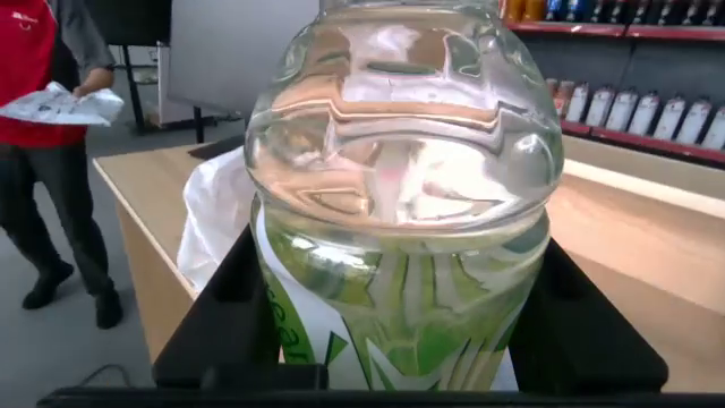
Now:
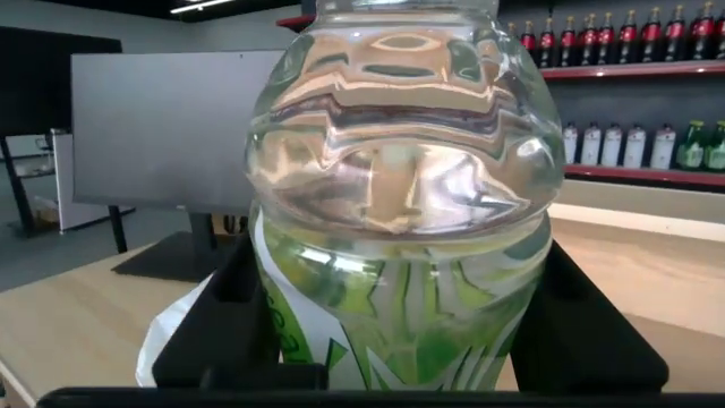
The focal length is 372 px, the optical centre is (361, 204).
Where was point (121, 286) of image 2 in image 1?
[191, 163]
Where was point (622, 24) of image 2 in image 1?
out of view
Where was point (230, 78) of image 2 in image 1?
[280, 15]
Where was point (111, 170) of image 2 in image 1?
[195, 81]
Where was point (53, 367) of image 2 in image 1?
[144, 199]
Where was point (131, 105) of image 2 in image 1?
[211, 31]
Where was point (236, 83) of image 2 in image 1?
[284, 19]
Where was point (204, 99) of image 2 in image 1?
[261, 30]
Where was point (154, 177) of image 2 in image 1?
[223, 89]
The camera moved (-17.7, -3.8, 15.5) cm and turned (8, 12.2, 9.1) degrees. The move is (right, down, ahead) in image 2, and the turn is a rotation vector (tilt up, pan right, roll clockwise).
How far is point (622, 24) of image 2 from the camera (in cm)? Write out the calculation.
Same point in image 1: out of view, so can't triangulate
Depth by eye ≈ 163.9 cm
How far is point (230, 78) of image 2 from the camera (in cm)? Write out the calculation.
Same point in image 1: (280, 15)
Lens distortion: small
With the camera's turn undone = (280, 15) rotated by (-8, -12.2, -9.1) degrees = (173, 86)
Shift in x = 173 - 230 = -57 px
Pixels from centre = 173 - 361 = -188 px
Depth = (focal length · move right - pixels from centre · move ahead) / shift = (372 · (-17.7) - (-188) · 15.5) / (-57) = (-6584.4 - (-2914)) / (-57) = -3670.4 / (-57) = 64.4 cm
